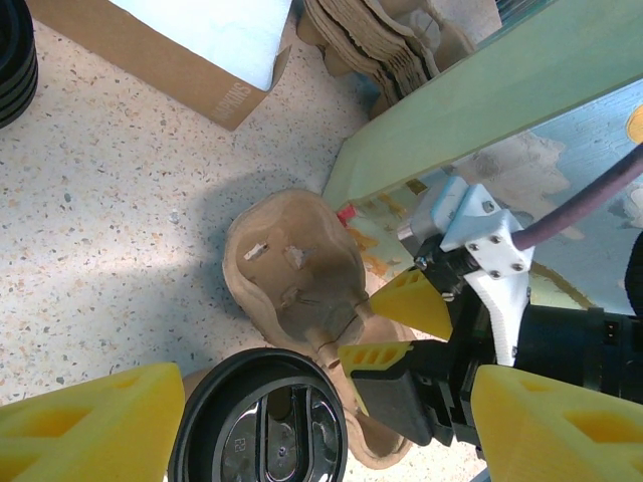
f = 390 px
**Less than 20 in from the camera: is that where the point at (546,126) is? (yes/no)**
yes

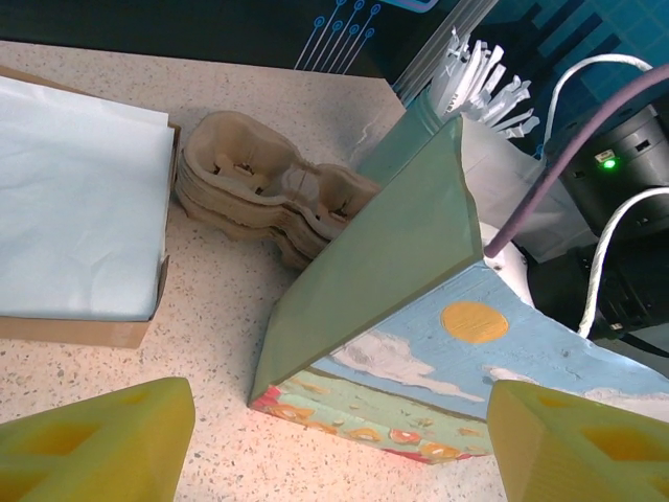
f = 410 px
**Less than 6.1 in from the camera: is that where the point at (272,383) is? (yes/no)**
no

